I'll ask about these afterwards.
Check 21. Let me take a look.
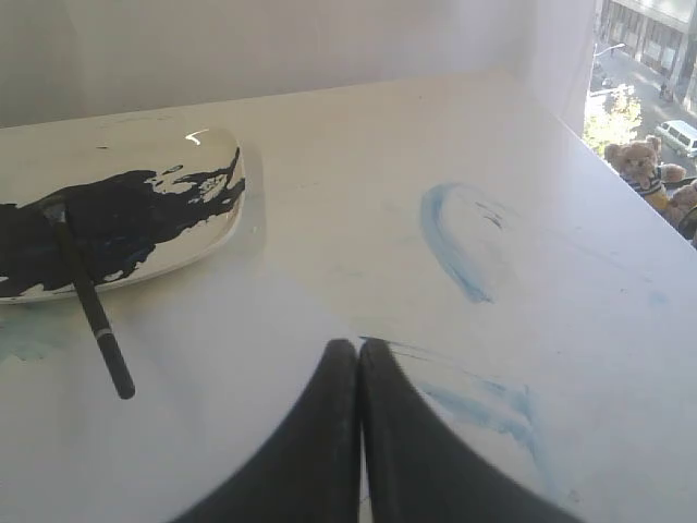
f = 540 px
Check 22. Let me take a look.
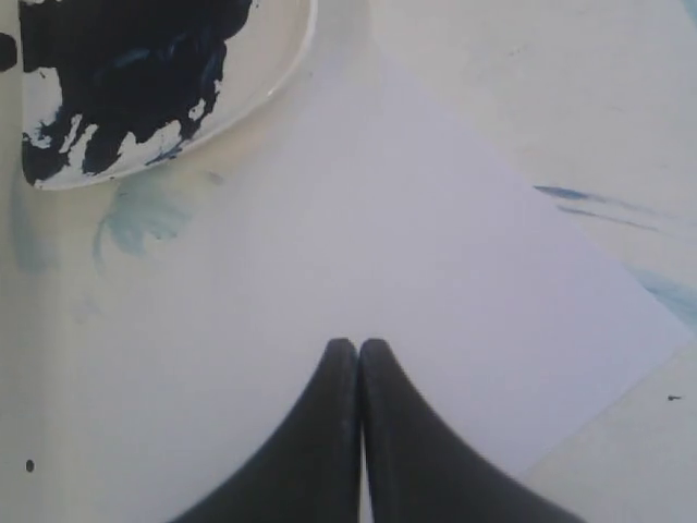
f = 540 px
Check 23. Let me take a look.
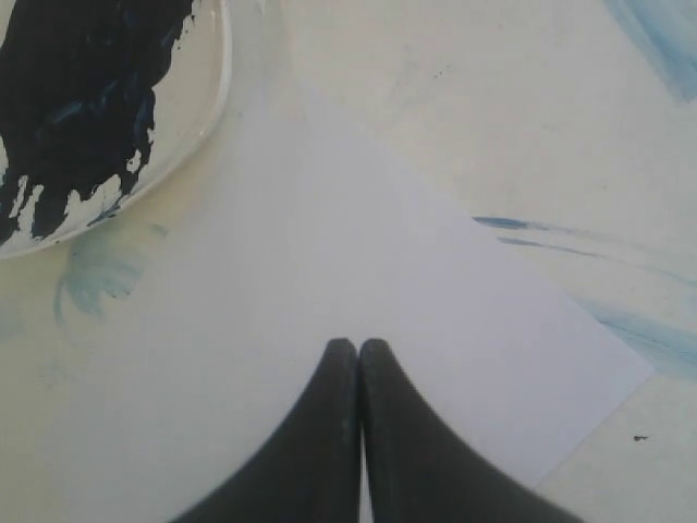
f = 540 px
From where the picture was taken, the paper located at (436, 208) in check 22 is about 239 mm away.
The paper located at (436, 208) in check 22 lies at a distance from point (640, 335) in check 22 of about 93 mm.
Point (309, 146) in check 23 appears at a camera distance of 241 mm.
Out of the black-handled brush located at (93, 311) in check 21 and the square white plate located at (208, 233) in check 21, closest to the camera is the black-handled brush.
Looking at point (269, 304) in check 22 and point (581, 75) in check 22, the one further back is point (269, 304) in check 22.
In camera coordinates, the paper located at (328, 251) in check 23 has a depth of 233 mm.
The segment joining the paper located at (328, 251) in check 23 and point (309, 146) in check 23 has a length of 48 mm.
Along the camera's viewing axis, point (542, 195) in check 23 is 192 mm out.
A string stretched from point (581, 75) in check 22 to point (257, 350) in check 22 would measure 193 mm.
